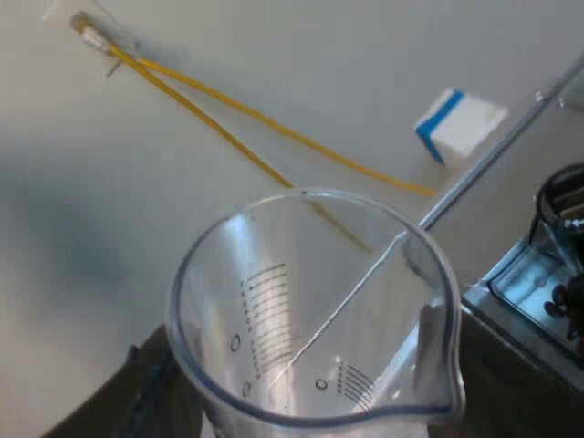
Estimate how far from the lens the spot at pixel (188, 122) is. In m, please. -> 0.970 metres
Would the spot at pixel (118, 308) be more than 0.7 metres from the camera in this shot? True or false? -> true
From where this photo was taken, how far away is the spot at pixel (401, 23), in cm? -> 100.2 centimetres
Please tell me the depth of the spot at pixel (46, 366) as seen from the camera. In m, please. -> 1.088 metres
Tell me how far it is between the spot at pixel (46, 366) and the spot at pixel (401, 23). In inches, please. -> 36.7 inches
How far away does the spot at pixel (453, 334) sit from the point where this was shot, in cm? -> 10.2 centimetres
